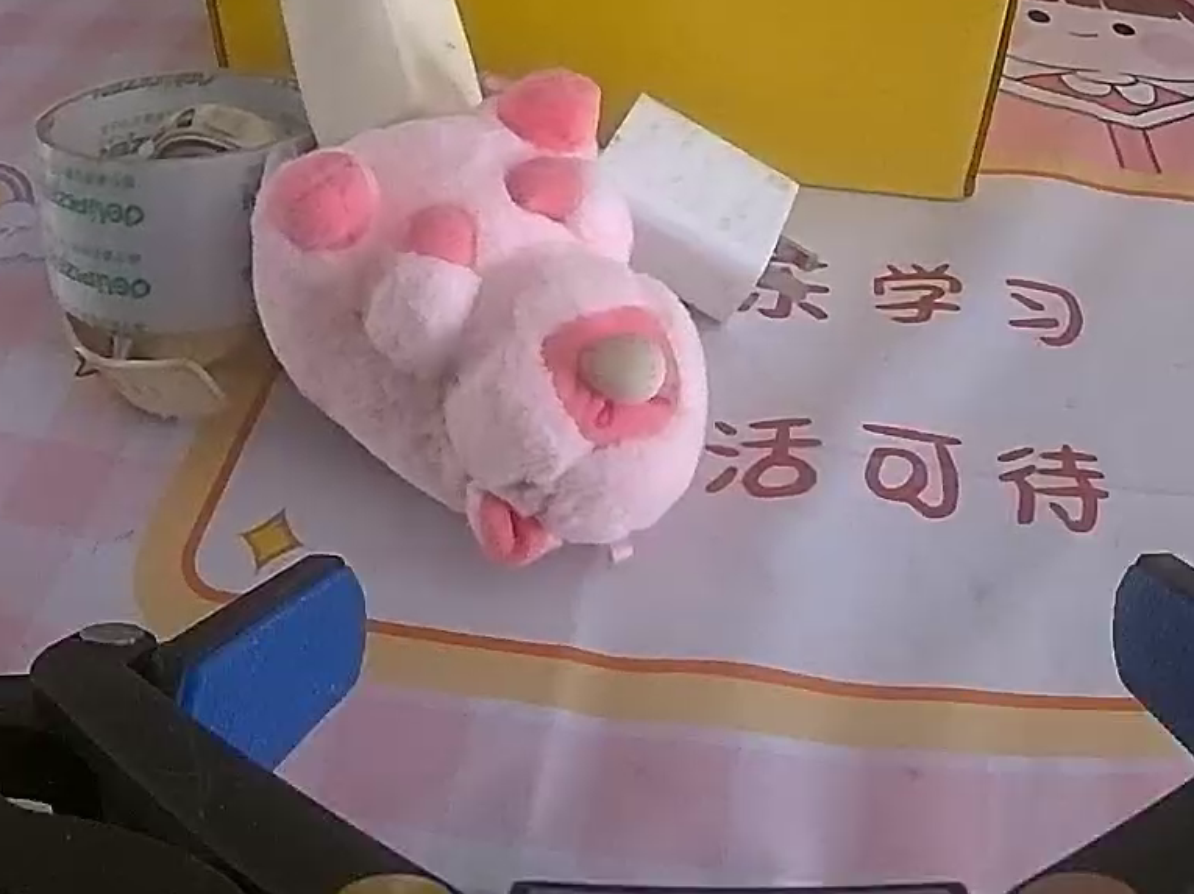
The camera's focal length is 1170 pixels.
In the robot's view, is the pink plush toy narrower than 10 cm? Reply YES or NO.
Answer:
YES.
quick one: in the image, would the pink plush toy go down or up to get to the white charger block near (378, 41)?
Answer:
up
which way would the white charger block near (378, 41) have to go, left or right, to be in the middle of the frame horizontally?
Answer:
right
